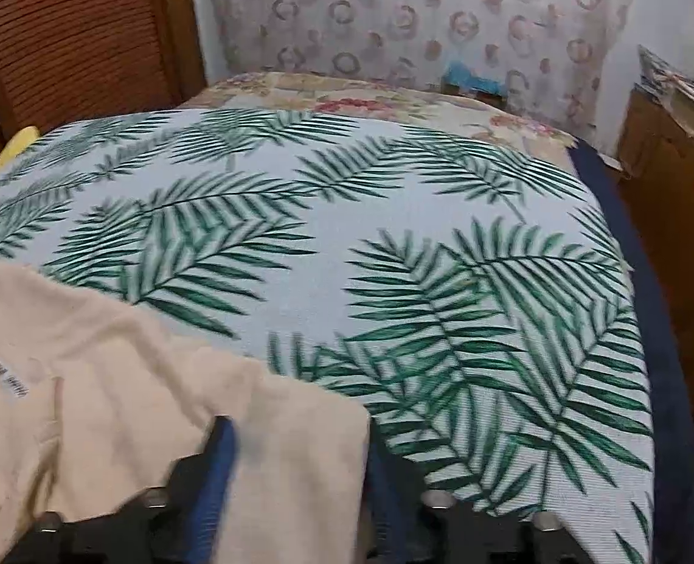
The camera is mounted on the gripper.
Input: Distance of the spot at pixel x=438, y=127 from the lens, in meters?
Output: That's 1.034 meters.
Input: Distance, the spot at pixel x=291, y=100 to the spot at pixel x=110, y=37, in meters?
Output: Somewhere around 0.637 meters.
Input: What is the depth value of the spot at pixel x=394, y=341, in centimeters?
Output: It's roughly 15.4 centimeters from the lens.
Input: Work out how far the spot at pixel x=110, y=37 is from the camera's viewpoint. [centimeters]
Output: I'd estimate 83.6 centimeters.
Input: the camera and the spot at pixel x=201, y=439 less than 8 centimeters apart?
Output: no
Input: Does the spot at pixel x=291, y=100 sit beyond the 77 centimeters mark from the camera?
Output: yes
